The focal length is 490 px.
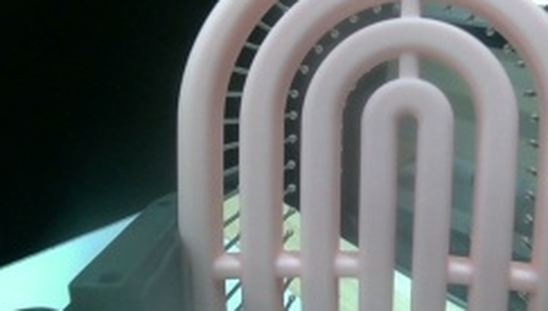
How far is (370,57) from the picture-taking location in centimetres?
7.5

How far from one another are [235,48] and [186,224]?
3.0 centimetres

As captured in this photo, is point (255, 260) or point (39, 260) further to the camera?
point (39, 260)

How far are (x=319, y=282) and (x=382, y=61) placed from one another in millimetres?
37

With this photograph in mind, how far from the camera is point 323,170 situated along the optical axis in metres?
0.07

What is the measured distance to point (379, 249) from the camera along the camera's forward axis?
2.88 inches

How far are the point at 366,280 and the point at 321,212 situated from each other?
0.01 meters

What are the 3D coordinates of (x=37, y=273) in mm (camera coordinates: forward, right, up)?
(460, -207, -106)

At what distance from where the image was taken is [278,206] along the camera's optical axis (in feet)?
0.26

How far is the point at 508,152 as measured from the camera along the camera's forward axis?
0.07 metres

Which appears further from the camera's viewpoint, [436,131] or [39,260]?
[39,260]

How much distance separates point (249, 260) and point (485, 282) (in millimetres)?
37

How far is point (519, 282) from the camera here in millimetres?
68

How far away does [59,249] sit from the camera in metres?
0.49

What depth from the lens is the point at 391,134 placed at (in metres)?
0.07

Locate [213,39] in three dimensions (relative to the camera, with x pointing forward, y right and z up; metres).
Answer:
(0.084, -0.010, 0.019)

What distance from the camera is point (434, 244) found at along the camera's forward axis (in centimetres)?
7.1

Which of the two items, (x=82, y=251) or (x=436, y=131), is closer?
(x=436, y=131)

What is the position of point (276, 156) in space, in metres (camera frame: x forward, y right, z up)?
(0.079, 0.001, 0.000)

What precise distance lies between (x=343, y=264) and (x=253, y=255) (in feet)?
0.05
